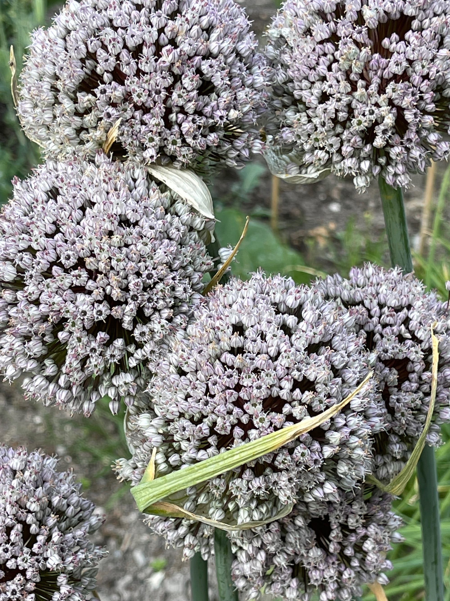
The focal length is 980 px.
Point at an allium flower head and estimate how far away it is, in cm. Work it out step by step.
Pixel: (254, 398)
Edges: (165, 535), (326, 302)
Size in the image = √((326 - 165)² + (535 - 302)²) = 283 px
Actual size ≈ 10.7 cm
Distance from the camera = focal length · actual size / size in the image = 980 · 10.7 / 283 = 37.1 cm
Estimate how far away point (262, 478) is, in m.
0.36
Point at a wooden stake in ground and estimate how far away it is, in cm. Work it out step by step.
Pixel: (426, 207)
Edges: (420, 254), (433, 161)
Size in the image = √((433 - 420)² + (254 - 161)²) = 94 px
Actual size ≈ 9.3 cm
Distance from the camera = focal length · actual size / size in the image = 980 · 9.3 / 94 = 97.0 cm
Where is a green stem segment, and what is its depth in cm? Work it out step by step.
Pixel: (396, 225)
Edges: (381, 177), (405, 270)
Size in the image = √((405 - 381)² + (270 - 177)²) = 96 px
Actual size ≈ 4.4 cm
Distance from the camera = focal length · actual size / size in the image = 980 · 4.4 / 96 = 44.9 cm
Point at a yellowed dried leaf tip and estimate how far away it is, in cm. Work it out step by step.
Pixel: (221, 465)
Edges: (138, 508), (372, 373)
Size in the image = √((372 - 138)² + (508 - 373)²) = 270 px
Actual size ≈ 9.8 cm
Distance from the camera = focal length · actual size / size in the image = 980 · 9.8 / 270 = 35.6 cm
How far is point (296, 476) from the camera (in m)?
0.36
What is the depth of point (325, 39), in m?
0.42
